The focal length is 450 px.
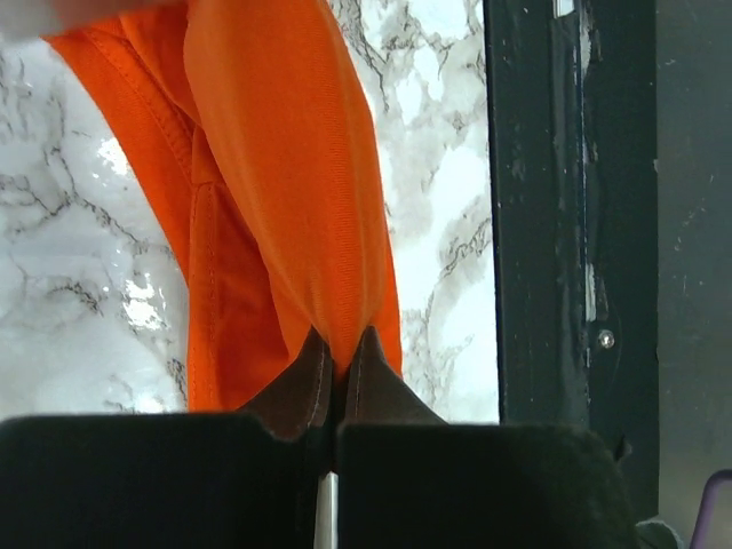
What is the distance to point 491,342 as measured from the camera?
0.26 m

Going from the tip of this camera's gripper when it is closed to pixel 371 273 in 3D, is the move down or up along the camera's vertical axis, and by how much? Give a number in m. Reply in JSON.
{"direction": "up", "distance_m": 0.020}

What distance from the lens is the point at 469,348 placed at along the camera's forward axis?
253 mm

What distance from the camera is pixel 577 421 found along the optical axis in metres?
0.28

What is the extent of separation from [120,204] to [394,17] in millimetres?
158

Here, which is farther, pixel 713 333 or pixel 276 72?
pixel 713 333

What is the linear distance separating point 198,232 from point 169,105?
5.4cm

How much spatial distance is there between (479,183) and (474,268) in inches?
1.85

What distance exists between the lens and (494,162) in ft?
0.83

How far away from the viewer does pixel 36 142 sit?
0.18 meters

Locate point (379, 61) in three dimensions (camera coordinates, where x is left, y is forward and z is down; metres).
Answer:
(-0.005, 0.223, -0.109)

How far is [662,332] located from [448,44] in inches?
9.25

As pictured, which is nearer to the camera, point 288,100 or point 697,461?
point 288,100

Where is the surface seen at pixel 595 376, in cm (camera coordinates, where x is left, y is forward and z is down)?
(-14.5, 28.4, 6.2)

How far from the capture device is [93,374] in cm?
18.9

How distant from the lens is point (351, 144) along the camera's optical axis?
115mm

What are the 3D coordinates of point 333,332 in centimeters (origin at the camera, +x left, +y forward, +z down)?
(0.9, 11.2, 1.3)

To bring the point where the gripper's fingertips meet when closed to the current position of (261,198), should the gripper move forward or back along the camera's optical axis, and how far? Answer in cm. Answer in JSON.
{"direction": "back", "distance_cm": 3.1}

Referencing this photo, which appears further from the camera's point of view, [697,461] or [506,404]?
[697,461]

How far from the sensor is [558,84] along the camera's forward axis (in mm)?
262

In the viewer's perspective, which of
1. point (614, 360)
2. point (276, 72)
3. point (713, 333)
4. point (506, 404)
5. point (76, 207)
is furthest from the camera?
point (713, 333)

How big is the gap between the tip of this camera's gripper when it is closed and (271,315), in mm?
66

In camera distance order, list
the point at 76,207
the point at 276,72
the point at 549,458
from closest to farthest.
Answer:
the point at 549,458 < the point at 276,72 < the point at 76,207

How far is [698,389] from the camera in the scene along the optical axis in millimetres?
320

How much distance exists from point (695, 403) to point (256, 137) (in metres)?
0.36

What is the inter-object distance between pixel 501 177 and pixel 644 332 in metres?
0.15

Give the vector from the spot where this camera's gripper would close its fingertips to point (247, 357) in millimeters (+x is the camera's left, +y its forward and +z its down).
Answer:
(48, 50, 16)
